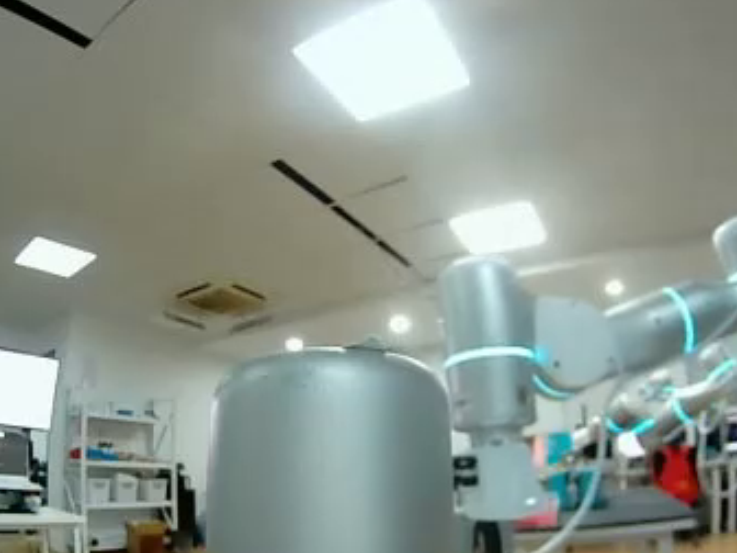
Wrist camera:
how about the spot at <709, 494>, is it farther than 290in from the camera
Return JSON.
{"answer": false}
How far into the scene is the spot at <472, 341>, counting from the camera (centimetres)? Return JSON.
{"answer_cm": 47.5}
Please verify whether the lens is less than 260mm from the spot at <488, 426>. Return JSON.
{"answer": false}
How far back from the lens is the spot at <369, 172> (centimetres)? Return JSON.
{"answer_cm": 277.7}
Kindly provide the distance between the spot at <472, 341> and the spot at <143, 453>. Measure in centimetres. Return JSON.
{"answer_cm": 516.9}
